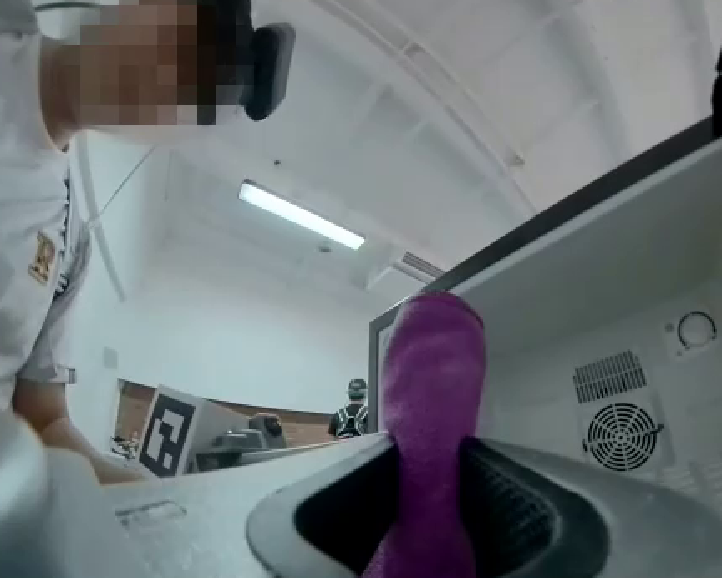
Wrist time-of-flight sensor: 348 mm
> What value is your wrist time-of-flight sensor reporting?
My wrist time-of-flight sensor reads 348 mm.
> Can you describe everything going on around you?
My gripper is holding a fuzzy purple item, with an open grey and white compartment that has round and slotted vents on the right. A person in a white shirt and a dark cap leans in on the left, and their face is pixelated. Behind them are a black-and-white marker panel, another person with a backpack, and a white room with a curved ceiling and a long bright light.
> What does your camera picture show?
It shows my gripper holding a fuzzy purple item beside an open vented compartment, with a person in a white shirt close by on the left.
> Quick one: depth of the fan vent seen at (x=624, y=436)? Round it.
Around 15 cm
